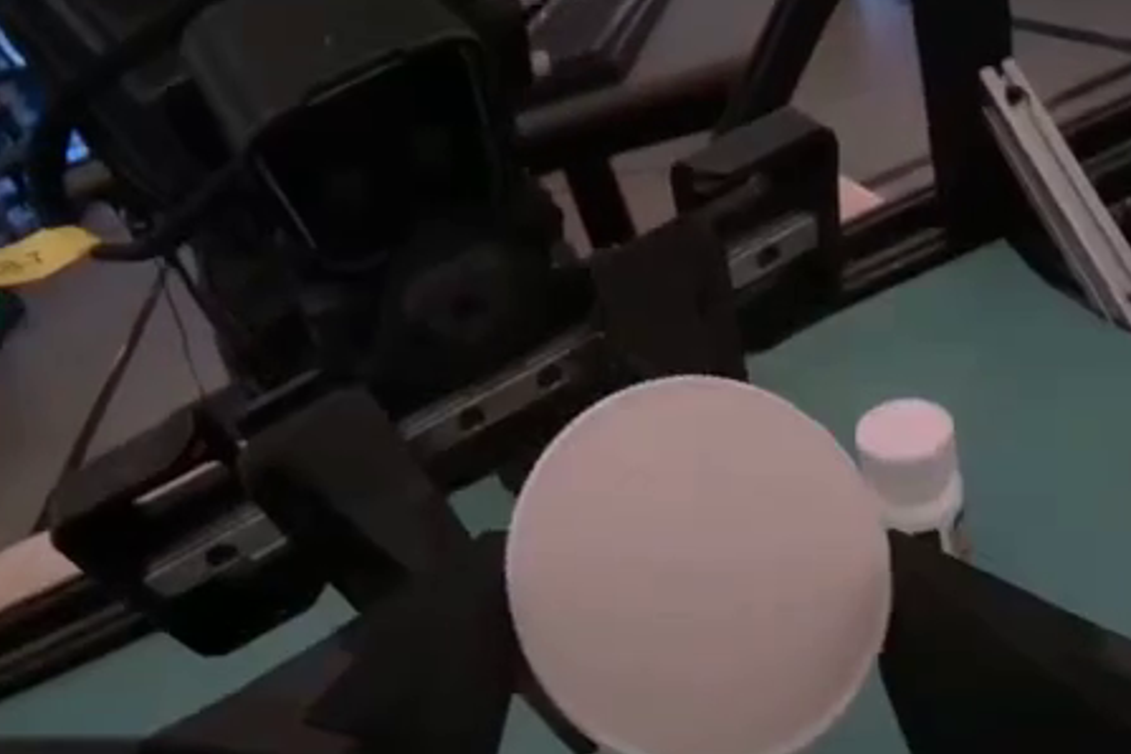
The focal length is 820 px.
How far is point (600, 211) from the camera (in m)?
1.29
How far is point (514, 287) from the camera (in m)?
0.18
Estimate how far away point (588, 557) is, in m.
0.09
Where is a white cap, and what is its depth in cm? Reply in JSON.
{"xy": [699, 585], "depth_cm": 9.3}
